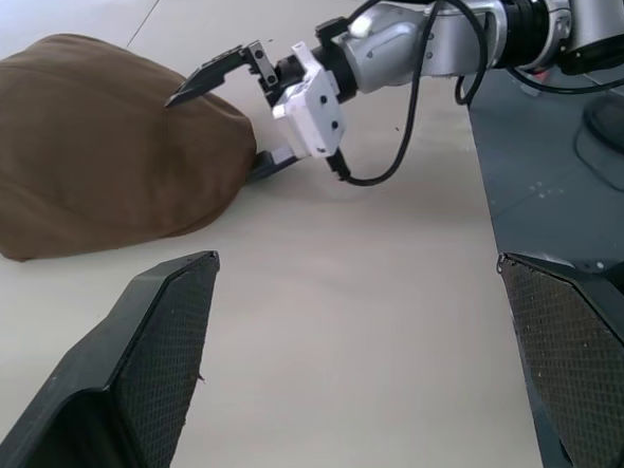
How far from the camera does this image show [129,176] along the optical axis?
12.42 inches

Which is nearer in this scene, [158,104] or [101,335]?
[101,335]

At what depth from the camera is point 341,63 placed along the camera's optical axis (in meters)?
0.306

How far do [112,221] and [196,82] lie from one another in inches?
4.77

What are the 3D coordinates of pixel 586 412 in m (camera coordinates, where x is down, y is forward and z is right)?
(0.031, 0.070, 0.047)

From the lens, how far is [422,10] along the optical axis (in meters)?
0.312

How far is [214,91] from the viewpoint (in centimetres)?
43.9

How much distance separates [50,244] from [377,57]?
0.277 meters

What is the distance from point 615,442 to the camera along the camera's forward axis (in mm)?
63

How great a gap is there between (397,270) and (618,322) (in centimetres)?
26.0

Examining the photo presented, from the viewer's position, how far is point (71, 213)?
308 millimetres

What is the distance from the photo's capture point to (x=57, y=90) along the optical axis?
1.016 feet

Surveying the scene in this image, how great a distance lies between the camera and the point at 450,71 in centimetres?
31.7

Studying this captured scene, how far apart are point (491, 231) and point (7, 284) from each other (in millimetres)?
375

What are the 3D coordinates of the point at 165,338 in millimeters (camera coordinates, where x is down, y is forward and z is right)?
(18, 72, -25)

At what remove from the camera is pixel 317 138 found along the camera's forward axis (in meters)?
0.285

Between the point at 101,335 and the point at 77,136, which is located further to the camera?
the point at 77,136

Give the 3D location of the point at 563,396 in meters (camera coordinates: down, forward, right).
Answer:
(0.031, 0.077, 0.047)

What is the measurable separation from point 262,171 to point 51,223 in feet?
0.541

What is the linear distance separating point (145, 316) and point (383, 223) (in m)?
0.298

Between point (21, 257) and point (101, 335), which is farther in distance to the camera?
point (21, 257)
